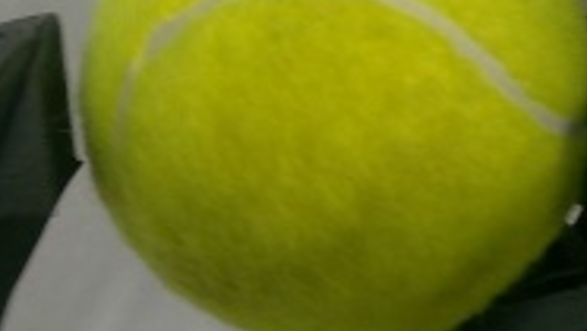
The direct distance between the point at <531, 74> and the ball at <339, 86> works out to 2.2 cm.
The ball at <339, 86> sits 7.2 cm from the camera.
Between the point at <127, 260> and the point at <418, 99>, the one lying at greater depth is the point at <127, 260>.
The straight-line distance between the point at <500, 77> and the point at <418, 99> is 1.0 cm.
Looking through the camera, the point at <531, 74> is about 7.6 cm away.
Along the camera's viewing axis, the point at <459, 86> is 7.3 cm out.
